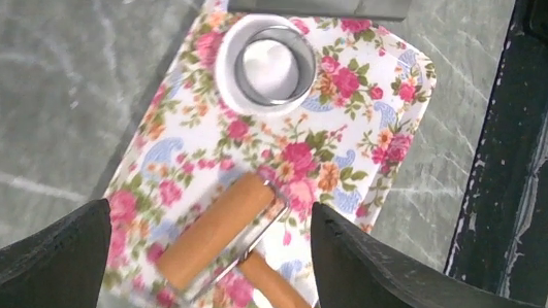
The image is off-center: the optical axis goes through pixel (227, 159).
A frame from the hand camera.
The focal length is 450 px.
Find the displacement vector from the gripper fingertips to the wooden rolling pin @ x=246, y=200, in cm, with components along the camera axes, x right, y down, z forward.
(2.0, 1.4, 19.4)
